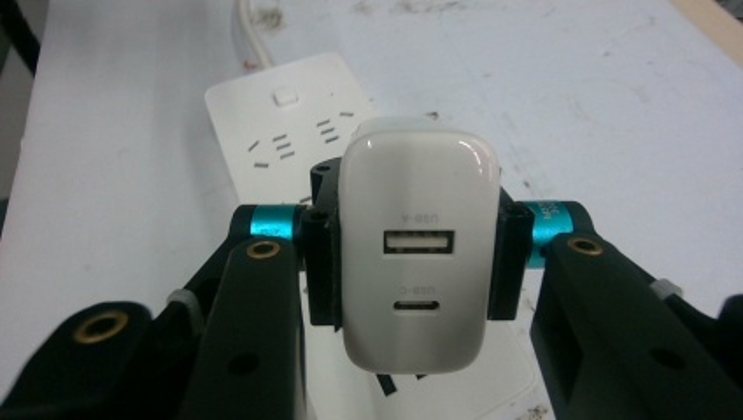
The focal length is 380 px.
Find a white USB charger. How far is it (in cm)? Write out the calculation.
Position in the image: (419, 254)
Edge pixels: (342, 250), (493, 250)
Apparent span = 493 - 342 = 151 px
Physical span ~ 3.1 cm
Depth = focal length * physical span / apparent span = 380 * 3.1 / 151 = 7.8 cm
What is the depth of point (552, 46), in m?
0.294
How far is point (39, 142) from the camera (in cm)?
23.8
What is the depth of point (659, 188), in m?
0.231
